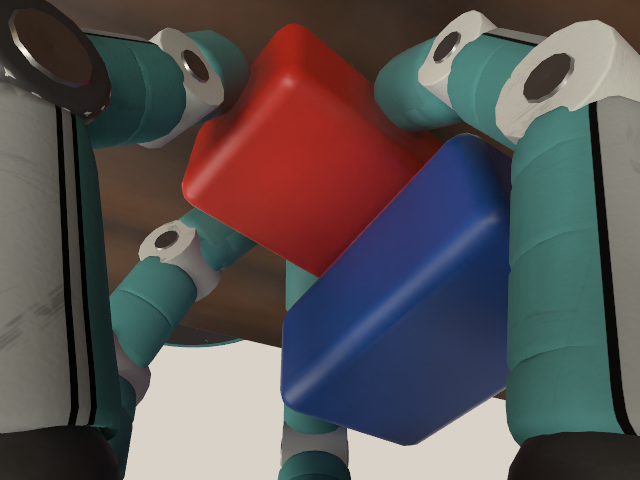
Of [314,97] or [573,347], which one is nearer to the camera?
[573,347]

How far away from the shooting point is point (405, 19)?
0.143 meters

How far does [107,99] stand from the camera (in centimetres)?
6.8

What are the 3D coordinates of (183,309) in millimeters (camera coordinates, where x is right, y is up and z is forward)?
(-34, -17, 128)

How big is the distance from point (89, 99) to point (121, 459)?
0.071m

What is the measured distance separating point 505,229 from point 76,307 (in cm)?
6.5

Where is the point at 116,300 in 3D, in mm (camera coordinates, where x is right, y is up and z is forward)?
(-47, -14, 120)

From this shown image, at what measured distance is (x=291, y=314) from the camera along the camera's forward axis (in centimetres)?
13.3

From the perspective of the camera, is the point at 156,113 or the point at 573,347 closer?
the point at 573,347

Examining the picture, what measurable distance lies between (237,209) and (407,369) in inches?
2.04

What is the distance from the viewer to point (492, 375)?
0.112 meters

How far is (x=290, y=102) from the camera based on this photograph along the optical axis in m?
0.101

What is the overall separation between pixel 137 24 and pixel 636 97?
0.422ft

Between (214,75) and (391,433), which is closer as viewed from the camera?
(214,75)

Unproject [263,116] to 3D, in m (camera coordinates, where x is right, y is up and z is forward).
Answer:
(-0.011, 0.025, 0.103)

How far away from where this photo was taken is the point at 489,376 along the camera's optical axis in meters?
0.112

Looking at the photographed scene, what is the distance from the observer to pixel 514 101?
71 mm

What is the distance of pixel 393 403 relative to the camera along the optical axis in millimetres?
119

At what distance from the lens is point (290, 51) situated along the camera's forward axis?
4.13 inches

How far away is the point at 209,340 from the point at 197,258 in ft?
3.420

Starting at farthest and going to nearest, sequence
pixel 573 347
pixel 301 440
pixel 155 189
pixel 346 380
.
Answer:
1. pixel 155 189
2. pixel 301 440
3. pixel 346 380
4. pixel 573 347

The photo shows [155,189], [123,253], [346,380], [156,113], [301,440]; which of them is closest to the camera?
[156,113]
